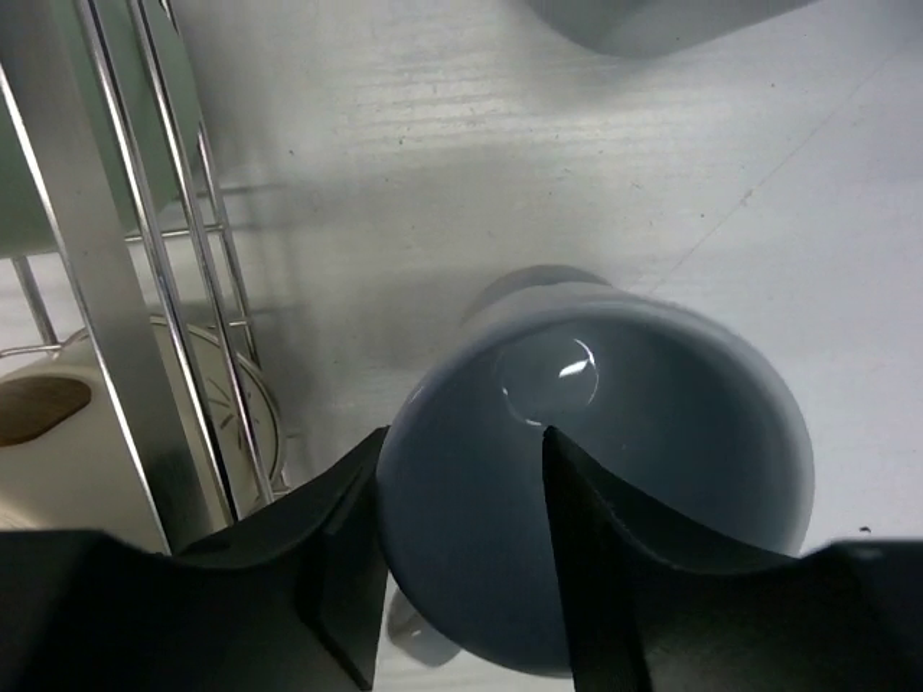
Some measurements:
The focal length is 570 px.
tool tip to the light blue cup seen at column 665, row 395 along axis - 0.006 meters
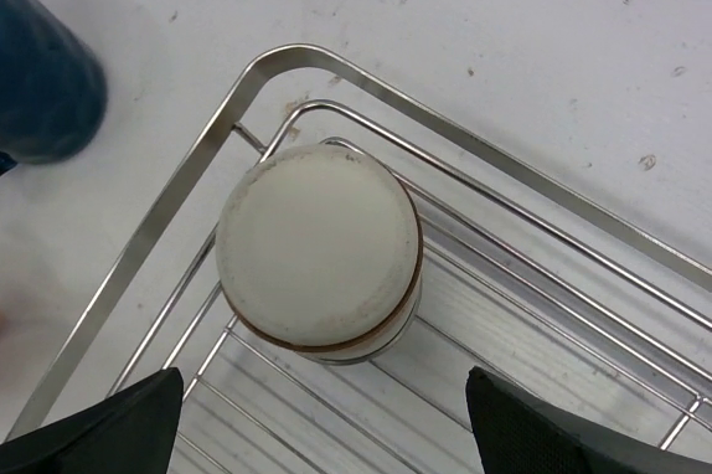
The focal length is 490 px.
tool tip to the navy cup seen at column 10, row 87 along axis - 0.135 meters
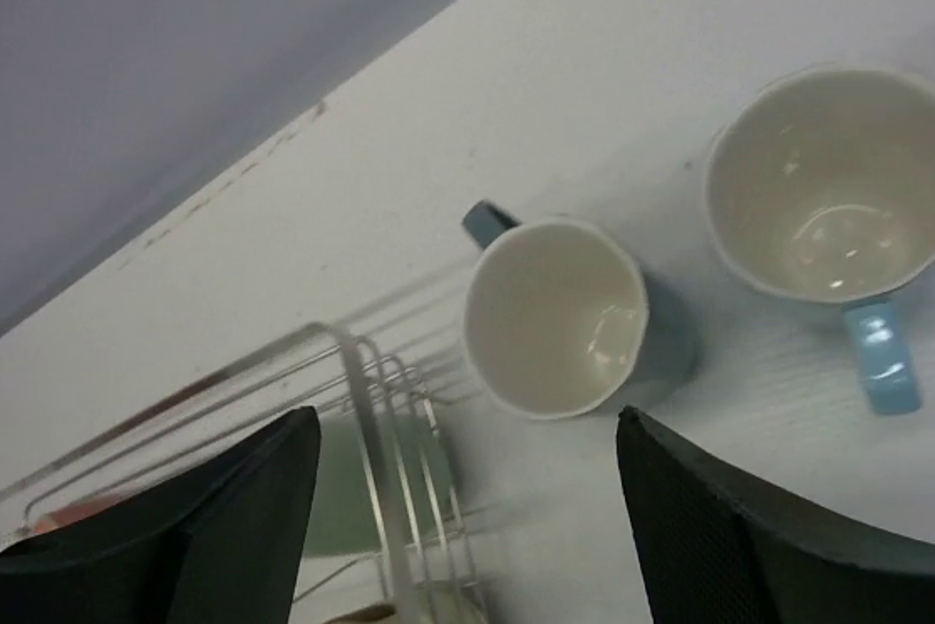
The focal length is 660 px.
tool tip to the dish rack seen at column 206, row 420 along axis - 0.202 meters
